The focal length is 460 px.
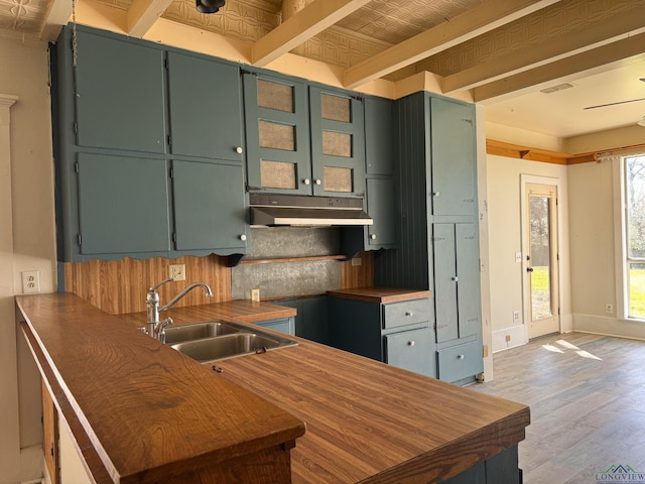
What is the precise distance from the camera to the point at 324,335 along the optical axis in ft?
12.5

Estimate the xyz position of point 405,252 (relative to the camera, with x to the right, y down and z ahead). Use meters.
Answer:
(0.71, 0.09, 3.88)

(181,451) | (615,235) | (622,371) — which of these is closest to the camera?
(181,451)

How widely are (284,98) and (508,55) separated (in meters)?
1.67

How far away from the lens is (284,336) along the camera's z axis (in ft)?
7.07

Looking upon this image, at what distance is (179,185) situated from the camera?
275 cm

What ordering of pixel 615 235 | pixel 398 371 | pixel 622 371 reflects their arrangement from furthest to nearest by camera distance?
1. pixel 615 235
2. pixel 622 371
3. pixel 398 371

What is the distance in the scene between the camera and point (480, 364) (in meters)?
4.15

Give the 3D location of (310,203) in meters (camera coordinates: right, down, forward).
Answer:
(-0.08, -0.28, 3.31)

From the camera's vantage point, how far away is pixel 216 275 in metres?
3.21

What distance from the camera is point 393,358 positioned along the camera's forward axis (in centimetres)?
345

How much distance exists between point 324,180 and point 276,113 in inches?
23.8

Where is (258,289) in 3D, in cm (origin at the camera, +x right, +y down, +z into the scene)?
(-48, 36, 344)

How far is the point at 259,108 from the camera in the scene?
3.11 metres

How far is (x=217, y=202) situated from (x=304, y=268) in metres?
1.08

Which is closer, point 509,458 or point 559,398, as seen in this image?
point 509,458

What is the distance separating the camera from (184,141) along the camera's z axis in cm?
277

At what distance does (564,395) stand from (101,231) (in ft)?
12.6

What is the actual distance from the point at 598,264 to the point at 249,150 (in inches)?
221

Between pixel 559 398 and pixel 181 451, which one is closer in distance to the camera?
pixel 181 451

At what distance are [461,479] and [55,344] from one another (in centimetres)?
110

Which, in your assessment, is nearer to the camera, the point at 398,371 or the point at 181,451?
the point at 181,451

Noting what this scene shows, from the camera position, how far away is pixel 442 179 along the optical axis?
12.6ft
